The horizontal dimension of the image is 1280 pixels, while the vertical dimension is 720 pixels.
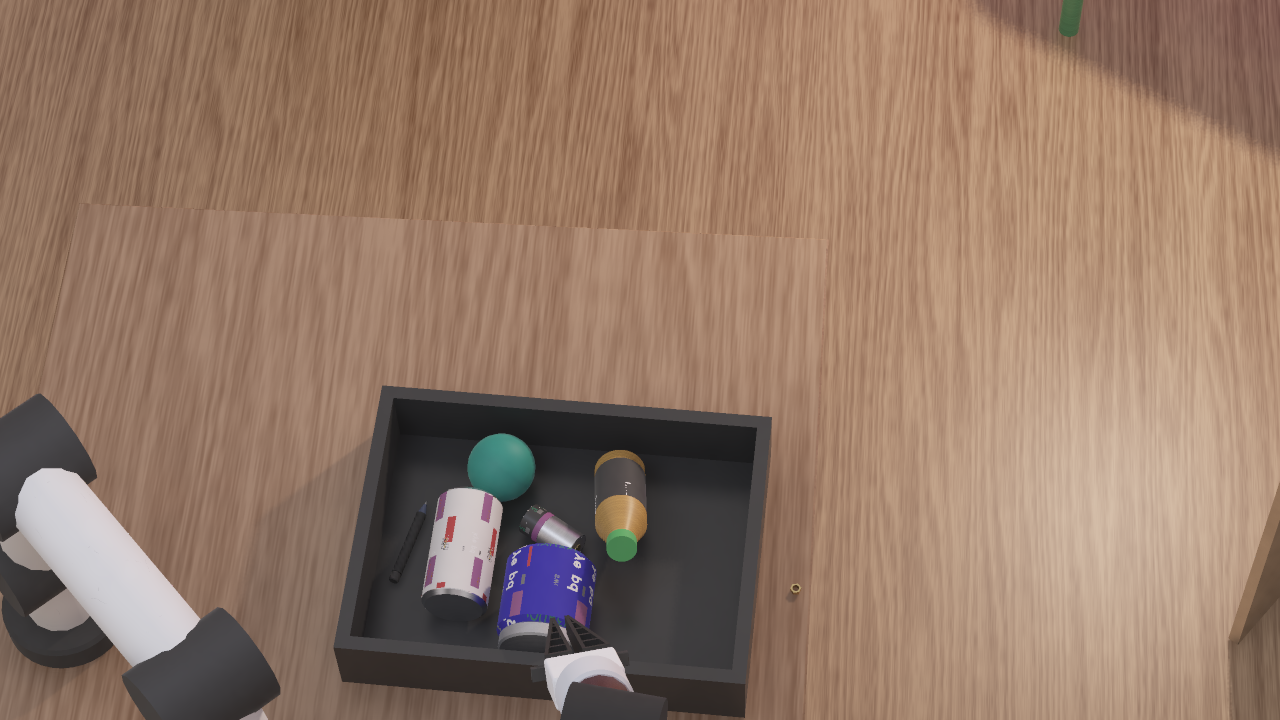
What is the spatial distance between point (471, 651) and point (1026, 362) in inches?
47.25

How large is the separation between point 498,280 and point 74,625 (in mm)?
593

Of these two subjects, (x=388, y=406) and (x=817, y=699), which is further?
(x=817, y=699)

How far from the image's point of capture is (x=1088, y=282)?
378.2 cm

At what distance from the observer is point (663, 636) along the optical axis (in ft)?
9.324

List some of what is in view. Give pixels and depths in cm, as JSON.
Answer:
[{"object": "can", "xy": [462, 554], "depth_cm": 282.3}, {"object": "battery", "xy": [550, 529], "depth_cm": 287.3}]

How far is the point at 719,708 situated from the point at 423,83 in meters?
1.456

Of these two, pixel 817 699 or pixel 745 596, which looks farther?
pixel 817 699

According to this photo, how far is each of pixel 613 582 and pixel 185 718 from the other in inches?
23.00

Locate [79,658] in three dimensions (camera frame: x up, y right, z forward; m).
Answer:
(-0.295, -0.555, 2.828)

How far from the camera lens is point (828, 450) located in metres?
3.654

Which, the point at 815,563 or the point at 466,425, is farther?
the point at 815,563

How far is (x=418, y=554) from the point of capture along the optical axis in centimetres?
289.9

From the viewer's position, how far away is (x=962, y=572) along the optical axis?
3.555m

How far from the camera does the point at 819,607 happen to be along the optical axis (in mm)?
3534

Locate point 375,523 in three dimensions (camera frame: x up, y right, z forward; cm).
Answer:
(-16.4, -26.5, 286.7)

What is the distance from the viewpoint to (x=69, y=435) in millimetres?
2531

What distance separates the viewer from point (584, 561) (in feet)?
9.208
